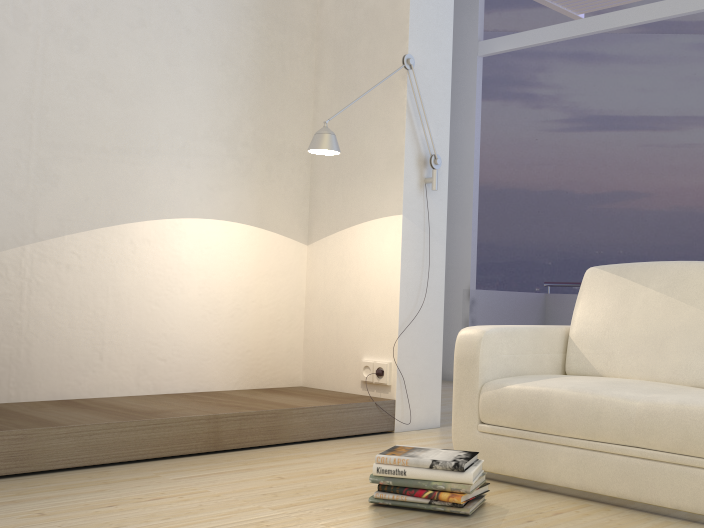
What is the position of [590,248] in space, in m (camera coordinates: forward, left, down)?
(10.59, -2.86, -0.19)

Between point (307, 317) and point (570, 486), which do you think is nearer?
point (570, 486)

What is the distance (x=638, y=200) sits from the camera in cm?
1056

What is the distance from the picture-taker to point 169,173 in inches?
170

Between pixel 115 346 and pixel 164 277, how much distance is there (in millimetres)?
409

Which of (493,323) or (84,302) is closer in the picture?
(84,302)

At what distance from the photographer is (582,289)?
378 cm

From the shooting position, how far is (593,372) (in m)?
3.61

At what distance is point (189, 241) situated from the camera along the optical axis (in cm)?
441

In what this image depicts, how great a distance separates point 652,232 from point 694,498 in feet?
27.1

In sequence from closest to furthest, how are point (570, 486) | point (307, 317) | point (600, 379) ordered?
point (570, 486) < point (600, 379) < point (307, 317)

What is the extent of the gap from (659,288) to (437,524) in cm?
148

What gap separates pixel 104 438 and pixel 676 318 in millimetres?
2217

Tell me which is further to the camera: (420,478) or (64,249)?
(64,249)

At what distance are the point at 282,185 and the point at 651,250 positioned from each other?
6942 millimetres

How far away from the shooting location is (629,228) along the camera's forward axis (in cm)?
1056

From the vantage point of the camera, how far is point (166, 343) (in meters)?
4.32

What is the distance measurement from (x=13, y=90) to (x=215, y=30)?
1.13 meters

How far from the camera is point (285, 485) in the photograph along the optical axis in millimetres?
3095

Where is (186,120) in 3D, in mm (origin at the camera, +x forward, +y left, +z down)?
(4395, 819, -711)

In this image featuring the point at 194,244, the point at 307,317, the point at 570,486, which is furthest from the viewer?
the point at 307,317

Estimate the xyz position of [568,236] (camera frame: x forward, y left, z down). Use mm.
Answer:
(10625, -2607, -331)

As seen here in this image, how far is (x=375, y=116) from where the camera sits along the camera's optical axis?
15.2 ft
